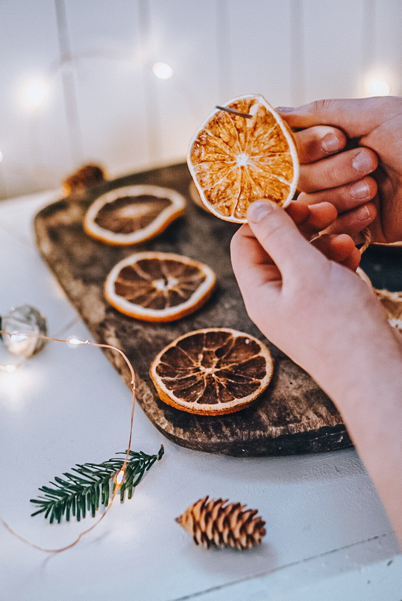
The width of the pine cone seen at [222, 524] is 25 millimeters.
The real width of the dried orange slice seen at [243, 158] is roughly 66 millimeters.
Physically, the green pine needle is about 82 millimeters in length.
